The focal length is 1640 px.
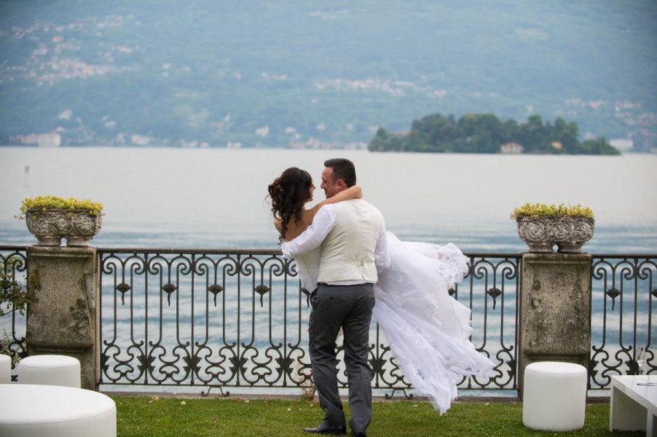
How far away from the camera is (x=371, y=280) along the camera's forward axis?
37.8 feet

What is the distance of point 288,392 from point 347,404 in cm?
162

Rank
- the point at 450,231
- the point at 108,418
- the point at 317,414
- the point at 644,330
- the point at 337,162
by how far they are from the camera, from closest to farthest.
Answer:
the point at 108,418
the point at 337,162
the point at 317,414
the point at 644,330
the point at 450,231

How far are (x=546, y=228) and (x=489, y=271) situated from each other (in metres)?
25.1

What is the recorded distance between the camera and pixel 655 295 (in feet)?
48.8

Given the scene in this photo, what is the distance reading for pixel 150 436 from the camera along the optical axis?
1189 centimetres

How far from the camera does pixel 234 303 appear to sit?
135 feet

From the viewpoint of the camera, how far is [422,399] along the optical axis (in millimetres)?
14685

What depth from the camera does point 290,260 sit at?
1430 cm

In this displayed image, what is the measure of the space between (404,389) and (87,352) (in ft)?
9.37

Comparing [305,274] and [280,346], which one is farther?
[280,346]

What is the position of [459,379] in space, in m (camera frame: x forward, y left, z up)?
(12.71, -1.01, -1.25)

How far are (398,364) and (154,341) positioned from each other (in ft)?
52.8

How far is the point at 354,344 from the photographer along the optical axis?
11627 millimetres

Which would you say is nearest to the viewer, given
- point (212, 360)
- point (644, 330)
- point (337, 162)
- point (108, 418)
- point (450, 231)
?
point (108, 418)

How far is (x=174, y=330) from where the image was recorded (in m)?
36.6

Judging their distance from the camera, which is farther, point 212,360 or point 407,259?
point 212,360

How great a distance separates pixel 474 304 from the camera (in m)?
39.4

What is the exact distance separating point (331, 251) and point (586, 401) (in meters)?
4.19

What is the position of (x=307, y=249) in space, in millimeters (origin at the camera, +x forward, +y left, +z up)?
(11275, 142, -212)

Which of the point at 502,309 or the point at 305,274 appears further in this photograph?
the point at 502,309

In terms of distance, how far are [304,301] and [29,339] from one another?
106 feet

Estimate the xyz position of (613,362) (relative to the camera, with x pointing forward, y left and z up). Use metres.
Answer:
(23.56, -4.09, -2.06)
